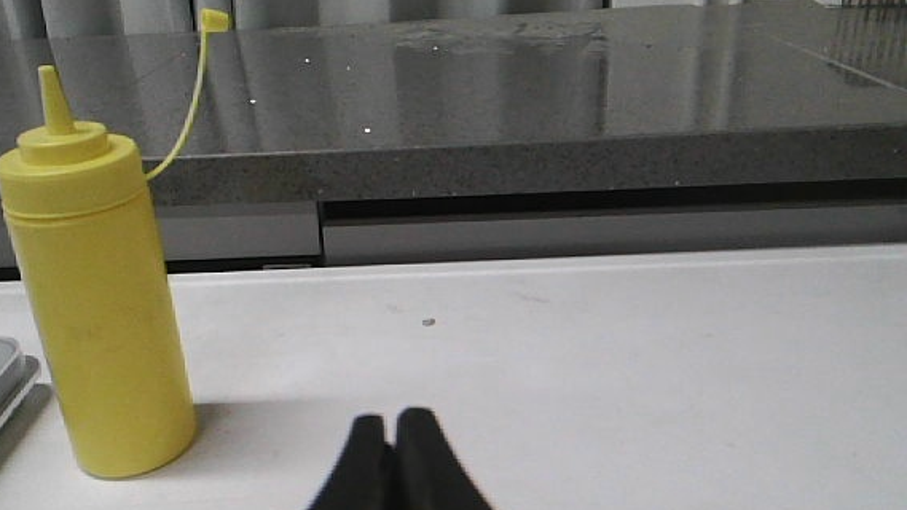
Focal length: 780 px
How far ahead, along the approach direction, is the bottle from the gripper fingers? 22.3 cm
Need the left-right offset of the bottle wrt the fingertips. left by 13.8 cm
